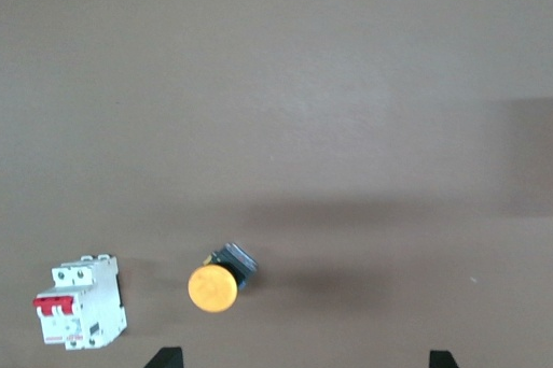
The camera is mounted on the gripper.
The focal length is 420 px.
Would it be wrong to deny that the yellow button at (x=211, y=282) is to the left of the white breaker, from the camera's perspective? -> no
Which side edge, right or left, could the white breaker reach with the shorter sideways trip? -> left
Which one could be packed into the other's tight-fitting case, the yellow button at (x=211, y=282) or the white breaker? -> the yellow button
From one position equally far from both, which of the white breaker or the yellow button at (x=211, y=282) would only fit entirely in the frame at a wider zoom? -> the white breaker
